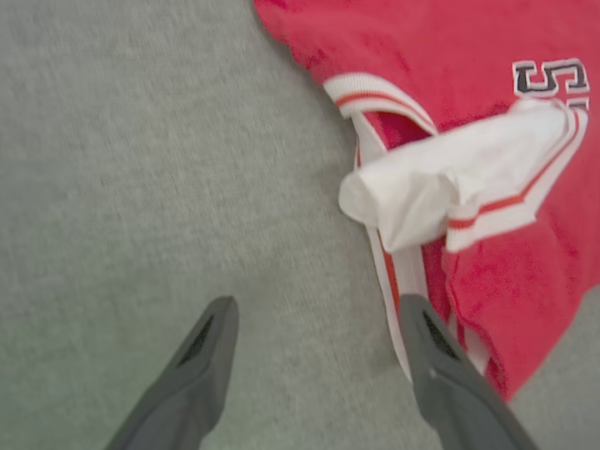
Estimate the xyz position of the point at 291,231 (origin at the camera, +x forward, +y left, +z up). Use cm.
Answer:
(19.5, 0.3, -0.3)

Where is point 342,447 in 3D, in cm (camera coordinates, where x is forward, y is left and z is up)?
(16.8, -1.8, -9.4)

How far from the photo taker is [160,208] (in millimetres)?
187

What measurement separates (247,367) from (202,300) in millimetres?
34

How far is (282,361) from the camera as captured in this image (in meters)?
0.174

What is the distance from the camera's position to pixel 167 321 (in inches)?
6.72

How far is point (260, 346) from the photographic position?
174 mm

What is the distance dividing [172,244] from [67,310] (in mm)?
48

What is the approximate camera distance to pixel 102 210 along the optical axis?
18.2 centimetres

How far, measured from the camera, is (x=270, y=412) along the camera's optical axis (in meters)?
0.166

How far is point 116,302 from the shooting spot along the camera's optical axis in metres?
0.170

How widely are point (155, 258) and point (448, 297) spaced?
12.8 cm

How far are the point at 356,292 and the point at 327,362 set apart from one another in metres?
0.035

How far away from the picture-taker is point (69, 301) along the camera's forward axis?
0.167 meters

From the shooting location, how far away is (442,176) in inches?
6.10

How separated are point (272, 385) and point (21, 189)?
5.31 inches

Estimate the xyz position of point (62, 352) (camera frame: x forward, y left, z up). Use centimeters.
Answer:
(16.0, 9.1, -4.9)
